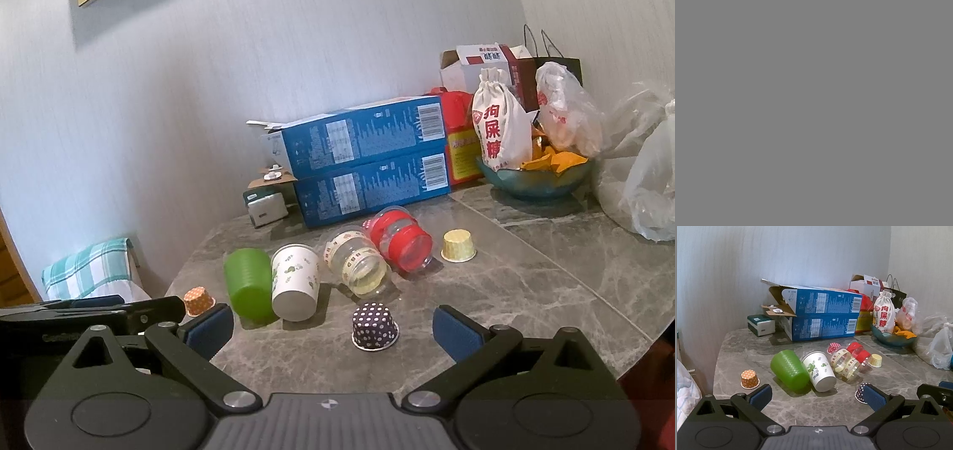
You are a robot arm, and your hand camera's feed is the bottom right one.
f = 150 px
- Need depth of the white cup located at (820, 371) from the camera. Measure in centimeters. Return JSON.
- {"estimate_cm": 30.6}
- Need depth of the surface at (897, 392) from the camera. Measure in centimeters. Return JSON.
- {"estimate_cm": 32.6}
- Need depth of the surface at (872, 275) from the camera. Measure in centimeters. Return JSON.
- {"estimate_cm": 92.7}
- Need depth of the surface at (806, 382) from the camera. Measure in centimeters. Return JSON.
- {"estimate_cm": 31.3}
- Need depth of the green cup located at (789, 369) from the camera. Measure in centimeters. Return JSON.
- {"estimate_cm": 30.2}
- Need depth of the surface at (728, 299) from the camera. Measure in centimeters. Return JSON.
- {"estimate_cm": 58.5}
